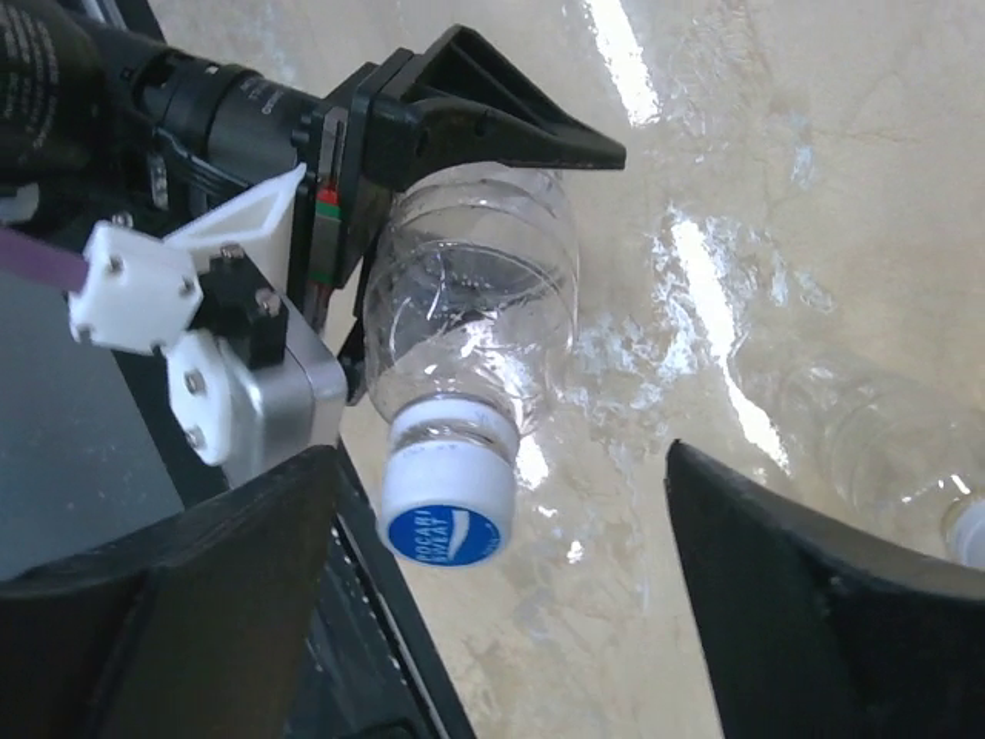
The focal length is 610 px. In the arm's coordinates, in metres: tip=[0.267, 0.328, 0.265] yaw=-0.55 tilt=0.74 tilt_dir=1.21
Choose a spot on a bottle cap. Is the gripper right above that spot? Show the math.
Bottle cap: pixel (450, 488)
Spot straight below the gripper: (499, 451)
Error right in the picture ≈ -0.005 m
Error up in the picture ≈ -0.001 m
Picture right, in the arm's axes = (cos(yaw), sin(yaw)) = (cos(-0.55), sin(-0.55)) = (0.853, -0.523)
Picture up, in the arm's axes = (-sin(yaw), cos(yaw)) = (0.523, 0.853)
Move = error right * picture right + error up * picture up = -0.005 * (0.853, -0.523) + (-0.001) * (0.523, 0.853) = (-0.005, 0.002) m
New position = tip + move = (0.267, 0.328) + (-0.005, 0.002) = (0.262, 0.330) m
Distance to move = sqrt((-0.005)^2 + 0.002^2) = 0.005 m
Lined up (within 0.02 m)? 0.005 < 0.02, so yes
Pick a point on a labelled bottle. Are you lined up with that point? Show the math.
Labelled bottle: pixel (470, 307)
Spot straight below the gripper: (499, 451)
Error right in the picture ≈ -0.011 m
Error up in the picture ≈ 0.035 m
Picture right, in the arm's axes = (cos(yaw), sin(yaw)) = (cos(-0.55), sin(-0.55)) = (0.853, -0.523)
Picture up, in the arm's axes = (-sin(yaw), cos(yaw)) = (0.523, 0.853)
Move = error right * picture right + error up * picture up = -0.011 * (0.853, -0.523) + 0.035 * (0.523, 0.853) = (0.009, 0.036) m
New position = tip + move = (0.267, 0.328) + (0.009, 0.036) = (0.276, 0.364) m
Distance to move = sqrt(0.009^2 + 0.036^2) = 0.037 m
Lined up (within 0.02 m)? 0.037 >= 0.02, so no
